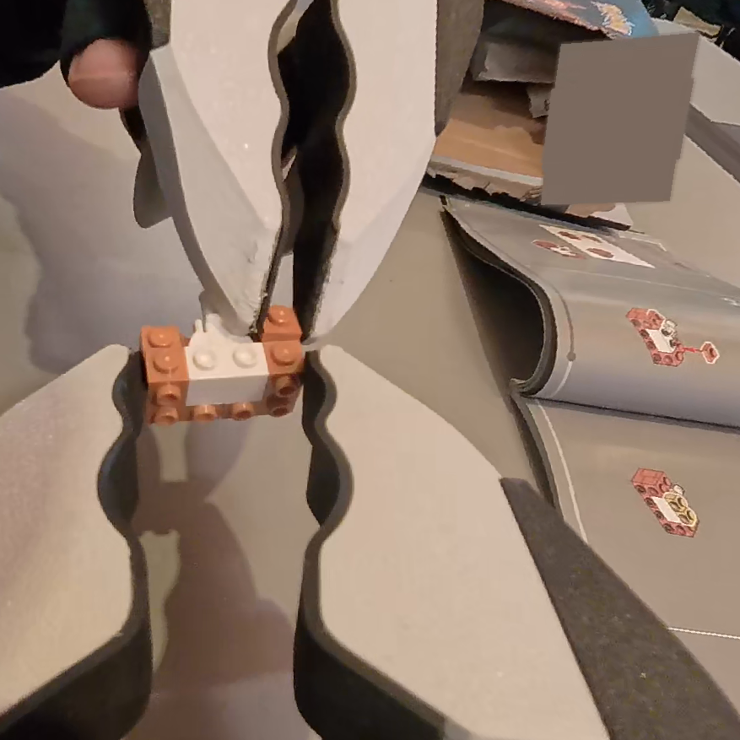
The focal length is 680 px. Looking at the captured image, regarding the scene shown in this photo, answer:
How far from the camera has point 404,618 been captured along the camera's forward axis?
7.5 centimetres

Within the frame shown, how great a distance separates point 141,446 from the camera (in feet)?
0.692

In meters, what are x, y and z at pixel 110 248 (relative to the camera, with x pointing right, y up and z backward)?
(-0.115, 0.051, -0.278)

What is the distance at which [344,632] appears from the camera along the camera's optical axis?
0.236 ft

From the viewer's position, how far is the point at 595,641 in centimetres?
7.7

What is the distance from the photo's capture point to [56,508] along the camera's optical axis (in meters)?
0.079

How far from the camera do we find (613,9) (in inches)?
19.27

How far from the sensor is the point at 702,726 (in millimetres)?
71

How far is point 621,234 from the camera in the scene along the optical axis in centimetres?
43.1

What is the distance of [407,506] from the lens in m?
0.091

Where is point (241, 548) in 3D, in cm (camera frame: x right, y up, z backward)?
(-4.2, -5.5, -19.8)
